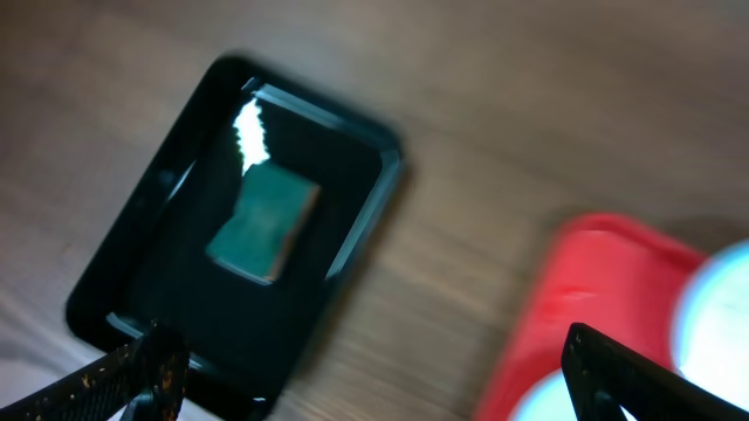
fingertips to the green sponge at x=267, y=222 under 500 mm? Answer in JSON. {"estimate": true}
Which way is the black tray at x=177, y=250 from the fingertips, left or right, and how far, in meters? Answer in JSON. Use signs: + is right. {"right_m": -0.180}
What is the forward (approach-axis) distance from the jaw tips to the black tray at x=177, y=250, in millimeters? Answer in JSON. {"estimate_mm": 222}
